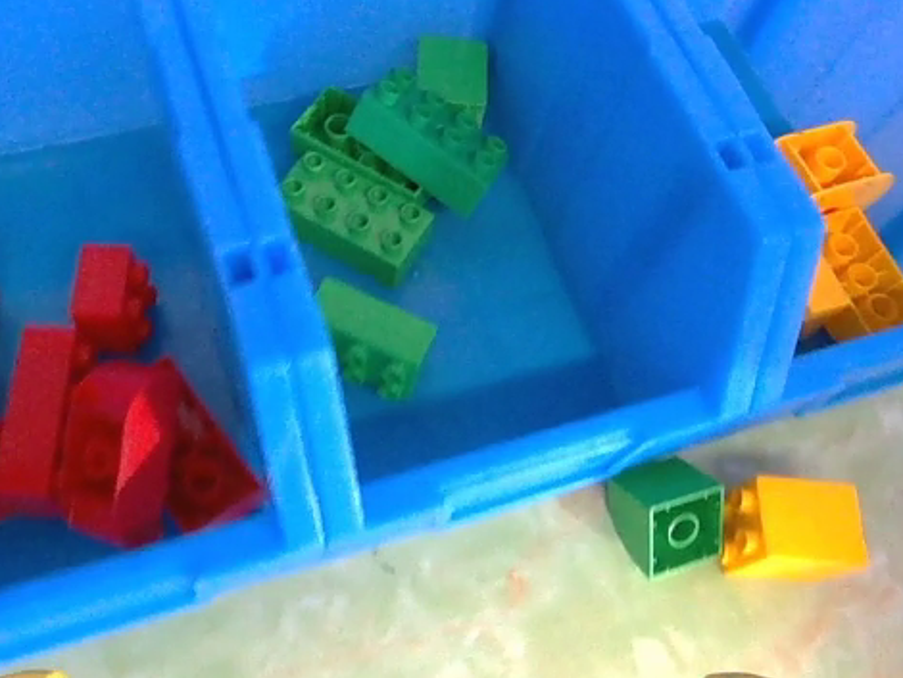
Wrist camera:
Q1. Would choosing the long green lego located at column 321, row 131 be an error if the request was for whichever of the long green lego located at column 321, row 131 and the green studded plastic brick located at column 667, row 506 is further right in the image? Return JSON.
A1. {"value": "yes"}

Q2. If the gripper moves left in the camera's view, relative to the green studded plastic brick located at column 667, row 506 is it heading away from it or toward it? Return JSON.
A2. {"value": "away from it"}

